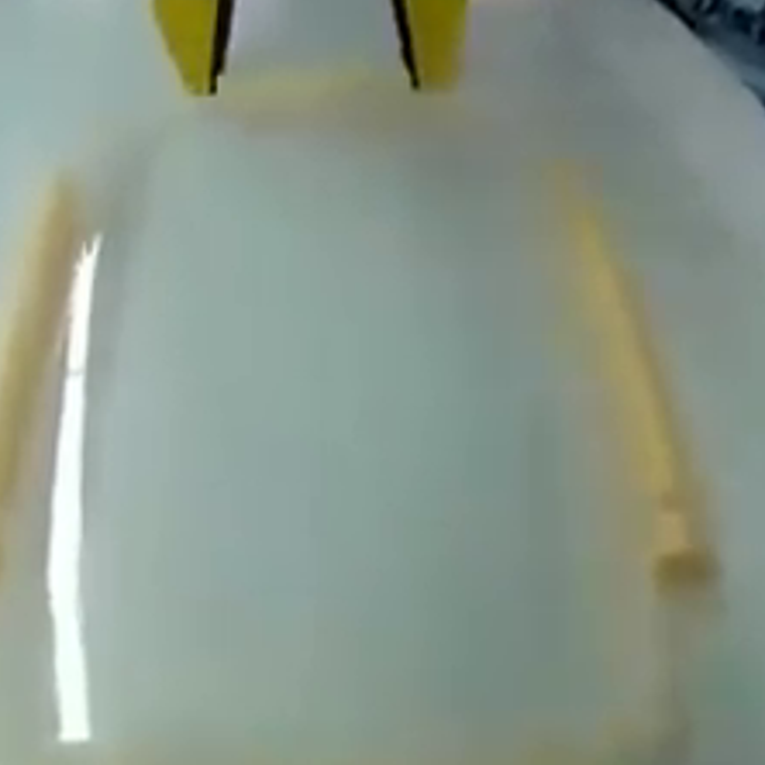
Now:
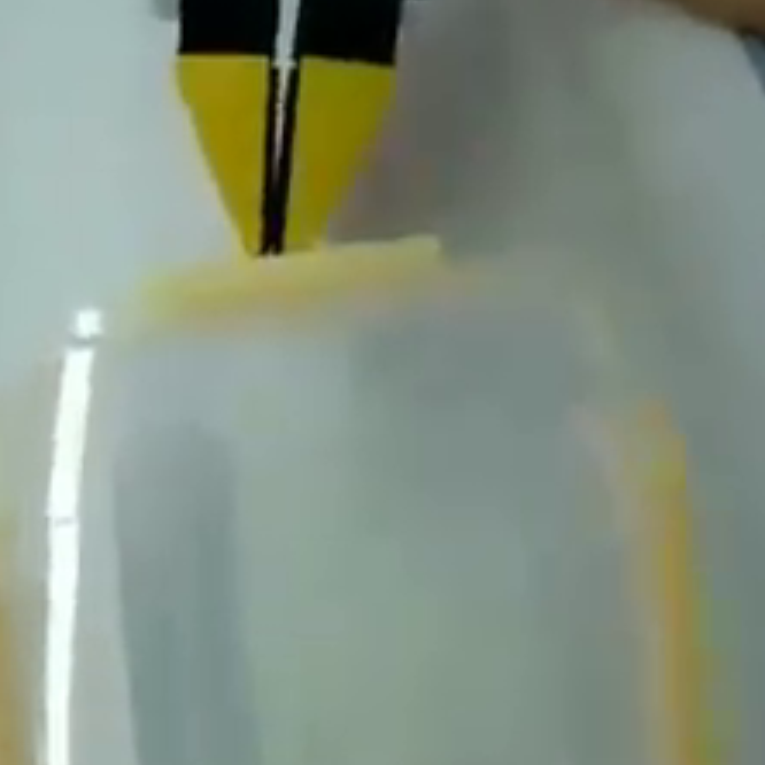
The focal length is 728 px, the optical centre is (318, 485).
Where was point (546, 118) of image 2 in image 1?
out of view
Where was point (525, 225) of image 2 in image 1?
out of view
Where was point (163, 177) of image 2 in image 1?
out of view
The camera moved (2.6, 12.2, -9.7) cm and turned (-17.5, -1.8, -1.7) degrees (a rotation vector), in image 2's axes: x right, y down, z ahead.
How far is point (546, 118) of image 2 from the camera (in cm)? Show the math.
Match in image 1: out of view, so can't triangulate
Depth ~ 23.4 cm
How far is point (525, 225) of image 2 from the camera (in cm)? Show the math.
Match in image 1: out of view, so can't triangulate
Depth ~ 22.7 cm
